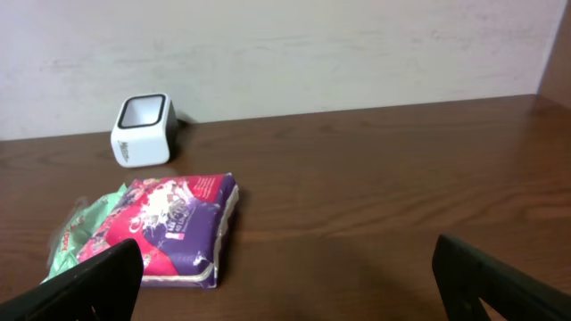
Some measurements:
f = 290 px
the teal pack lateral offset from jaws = 0.202 meters left
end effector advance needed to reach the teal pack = 0.164 meters
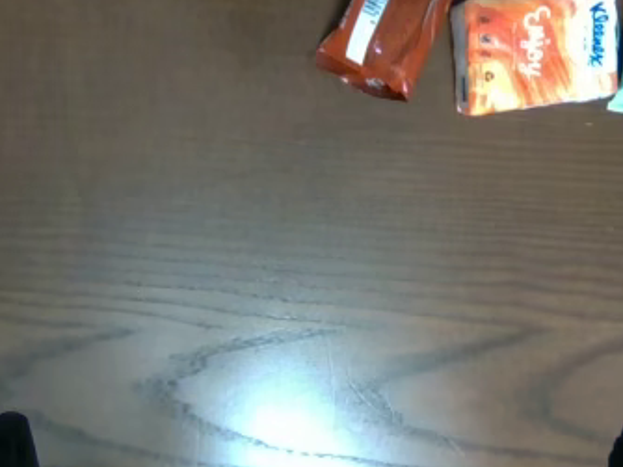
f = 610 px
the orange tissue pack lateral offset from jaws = 0.097 meters right
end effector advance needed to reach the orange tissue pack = 0.219 meters
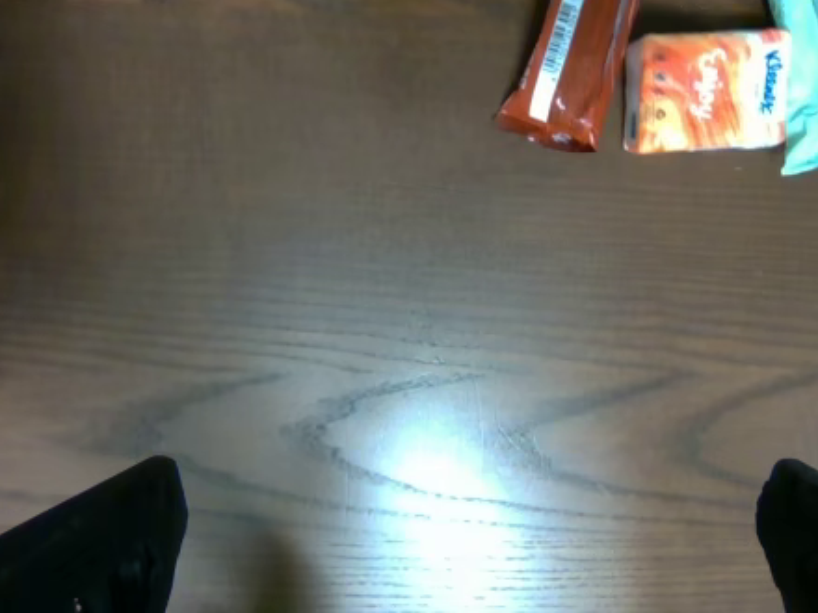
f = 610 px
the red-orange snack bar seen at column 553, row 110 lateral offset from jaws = 0.039 meters right
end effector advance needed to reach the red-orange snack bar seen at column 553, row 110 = 0.221 meters
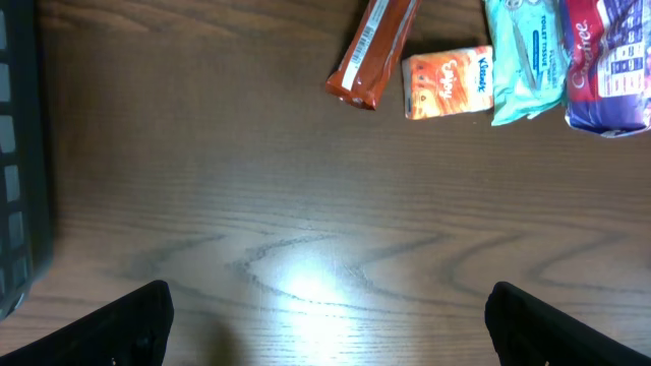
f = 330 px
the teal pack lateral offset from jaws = 0.167 meters right
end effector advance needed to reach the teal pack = 0.215 meters
